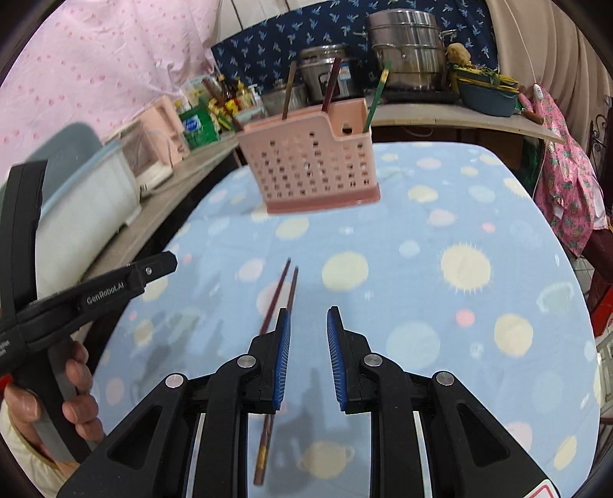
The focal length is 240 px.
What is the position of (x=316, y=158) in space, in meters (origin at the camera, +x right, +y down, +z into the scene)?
(0.011, -0.134, 0.303)

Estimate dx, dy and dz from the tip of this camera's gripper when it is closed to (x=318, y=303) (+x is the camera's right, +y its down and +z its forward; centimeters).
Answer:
(1.0, 1.2, 11.7)

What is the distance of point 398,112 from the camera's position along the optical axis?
1.880 ft

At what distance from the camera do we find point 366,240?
0.948 feet

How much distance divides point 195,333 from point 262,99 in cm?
92.5

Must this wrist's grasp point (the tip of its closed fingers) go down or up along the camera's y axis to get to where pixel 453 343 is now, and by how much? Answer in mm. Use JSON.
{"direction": "down", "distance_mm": 40}

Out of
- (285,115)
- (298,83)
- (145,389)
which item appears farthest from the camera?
(298,83)

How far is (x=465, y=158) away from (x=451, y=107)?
1.302ft

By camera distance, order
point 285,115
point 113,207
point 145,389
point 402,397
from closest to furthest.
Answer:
1. point 402,397
2. point 145,389
3. point 285,115
4. point 113,207

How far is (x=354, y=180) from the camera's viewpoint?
0.322m

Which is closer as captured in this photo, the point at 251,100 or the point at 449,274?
the point at 449,274

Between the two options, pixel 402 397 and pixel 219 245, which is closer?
pixel 402 397

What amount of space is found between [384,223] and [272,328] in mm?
192

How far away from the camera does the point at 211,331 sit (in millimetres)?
256

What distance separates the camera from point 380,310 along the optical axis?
8.67 inches

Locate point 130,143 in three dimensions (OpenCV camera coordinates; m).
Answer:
(-0.541, -0.346, 0.507)

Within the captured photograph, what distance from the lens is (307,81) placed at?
76.3 cm

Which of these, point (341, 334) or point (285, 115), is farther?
point (285, 115)

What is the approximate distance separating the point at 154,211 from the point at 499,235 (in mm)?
607

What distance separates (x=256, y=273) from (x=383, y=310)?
0.544ft

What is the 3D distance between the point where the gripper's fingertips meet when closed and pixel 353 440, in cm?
11.4

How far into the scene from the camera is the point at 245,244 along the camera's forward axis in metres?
0.351

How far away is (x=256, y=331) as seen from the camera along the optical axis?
9.48 inches

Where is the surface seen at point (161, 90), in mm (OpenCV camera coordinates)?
(-631, -718, 678)

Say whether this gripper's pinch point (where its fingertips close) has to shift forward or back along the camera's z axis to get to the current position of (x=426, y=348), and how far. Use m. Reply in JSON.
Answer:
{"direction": "forward", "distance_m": 0.050}

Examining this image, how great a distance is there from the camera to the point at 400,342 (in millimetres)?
191

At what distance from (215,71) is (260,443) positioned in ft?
5.066
